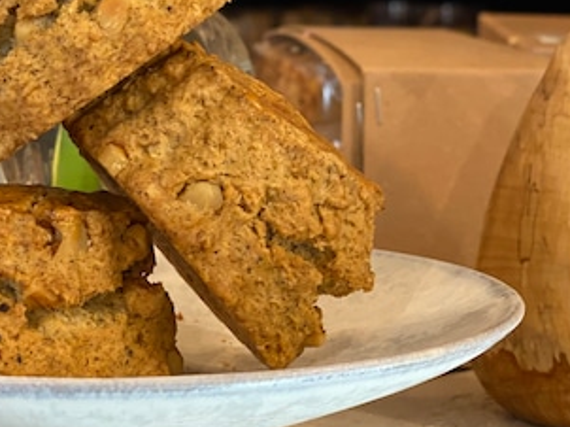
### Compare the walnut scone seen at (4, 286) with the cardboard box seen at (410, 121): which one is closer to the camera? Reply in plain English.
It's the walnut scone.

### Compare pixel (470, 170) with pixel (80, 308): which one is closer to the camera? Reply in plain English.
It's pixel (80, 308).

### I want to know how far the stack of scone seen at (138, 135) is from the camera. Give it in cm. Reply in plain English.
I'd estimate 56.9 centimetres.

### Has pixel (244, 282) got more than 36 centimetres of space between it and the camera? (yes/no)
Yes

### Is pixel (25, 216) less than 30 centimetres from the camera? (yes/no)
No

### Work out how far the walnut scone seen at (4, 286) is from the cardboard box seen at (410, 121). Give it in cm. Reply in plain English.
Estimated: 18.7 centimetres.

